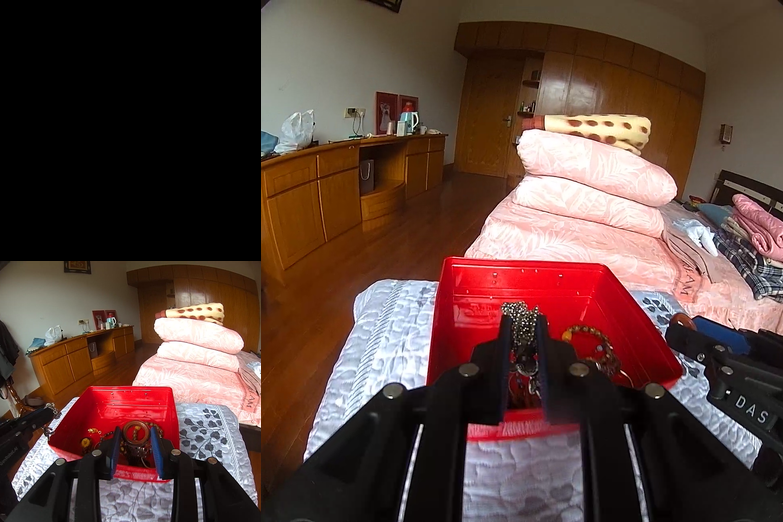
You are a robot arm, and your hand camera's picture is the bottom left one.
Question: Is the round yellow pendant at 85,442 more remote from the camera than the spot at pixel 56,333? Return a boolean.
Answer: False

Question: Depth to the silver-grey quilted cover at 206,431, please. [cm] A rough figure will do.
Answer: Looks like 26 cm.

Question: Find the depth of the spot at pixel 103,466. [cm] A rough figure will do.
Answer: The depth is 7 cm.

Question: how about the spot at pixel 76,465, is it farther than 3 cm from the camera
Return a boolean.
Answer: True

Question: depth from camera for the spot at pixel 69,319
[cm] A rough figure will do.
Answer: I'd estimate 172 cm.

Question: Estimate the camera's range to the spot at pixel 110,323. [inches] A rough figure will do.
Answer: 82 in.

